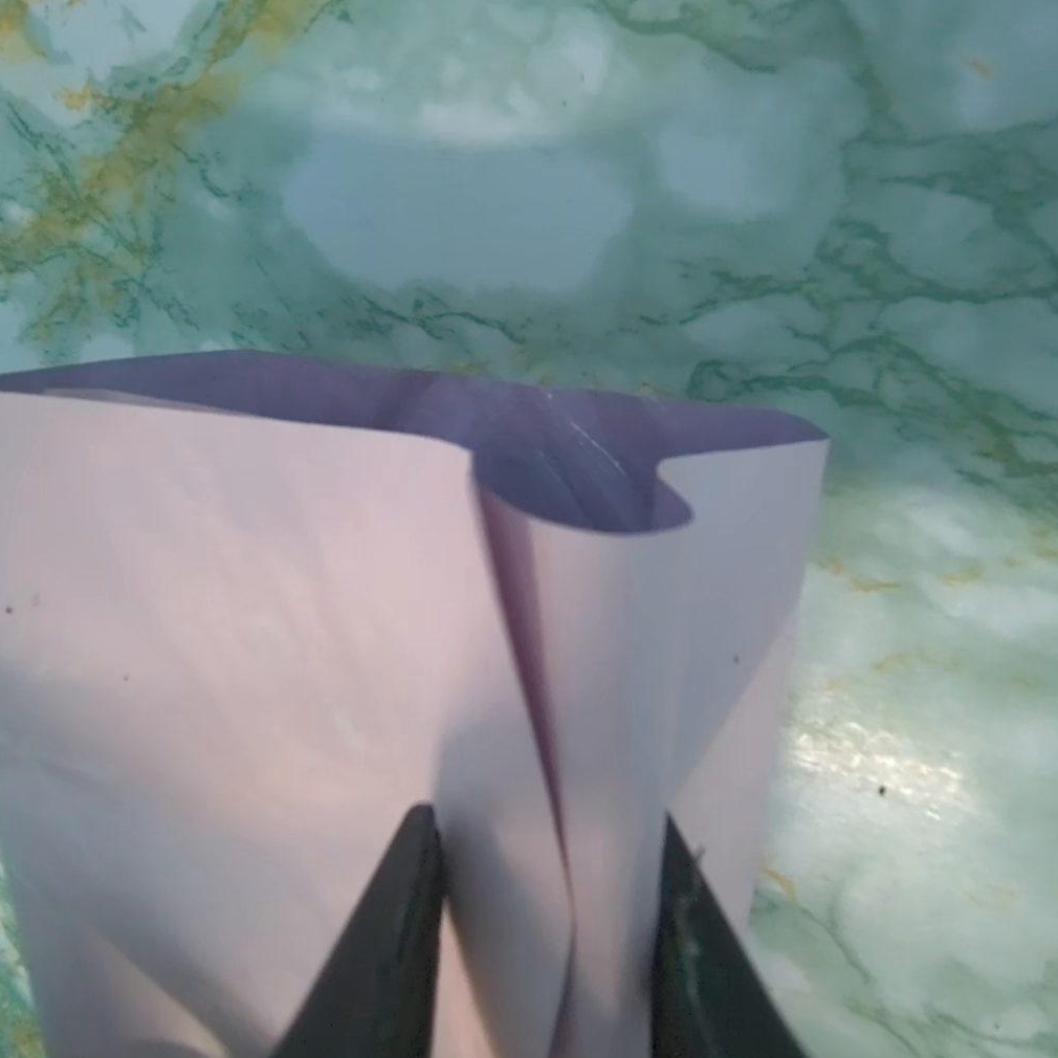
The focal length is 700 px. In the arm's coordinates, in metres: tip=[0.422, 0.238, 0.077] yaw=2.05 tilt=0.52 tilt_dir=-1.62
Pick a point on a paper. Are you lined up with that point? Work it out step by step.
Paper: at (338, 595)
Where the gripper would land: (524, 839)
Offset right in the image ≈ -0.026 m
Offset up in the image ≈ 0.029 m
Image right, in the arm's axes = (cos(yaw), sin(yaw)) = (cos(2.05), sin(2.05)) = (-0.461, 0.887)
Image up, in the arm's axes = (-sin(yaw), cos(yaw)) = (-0.887, -0.461)
Move = offset right × image right + offset up × image up = -0.026 × (-0.461, 0.887) + 0.029 × (-0.887, -0.461) = (-0.014, -0.036) m
Target = tip + move = (0.422, 0.238) + (-0.014, -0.036) = (0.408, 0.202) m
Length of the move = √((-0.014)² + (-0.036)²) = 0.039 m
Lined up (within 0.02 m)? 0.039 ≥ 0.02, so no
